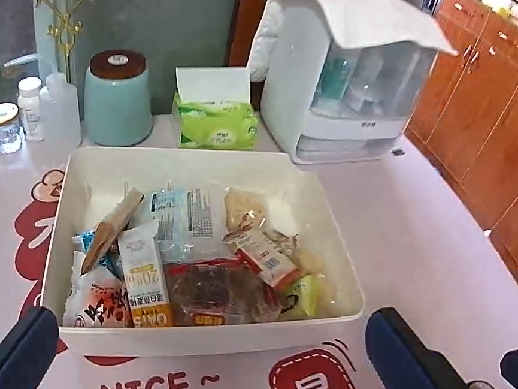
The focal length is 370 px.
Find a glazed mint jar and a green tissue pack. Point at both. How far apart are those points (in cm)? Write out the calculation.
Glazed mint jar: at (119, 97), depth ≈ 52.2 cm
Green tissue pack: at (215, 124), depth ≈ 57.7 cm
Difference in the image plane ≈ 14.7 cm
Depth difference = 57.7 - 52.2 = 5.5 cm
Total distance = sqrt(difference in the image plane^2 + depth difference^2) = sqrt(14.7^2 + 5.5^2) = 15.7 cm
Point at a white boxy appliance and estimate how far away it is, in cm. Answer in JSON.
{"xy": [342, 82], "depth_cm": 51.8}
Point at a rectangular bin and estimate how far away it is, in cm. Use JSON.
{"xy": [211, 337], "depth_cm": 32.5}
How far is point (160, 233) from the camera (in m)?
0.406
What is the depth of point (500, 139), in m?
1.488
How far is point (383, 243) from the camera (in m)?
0.527
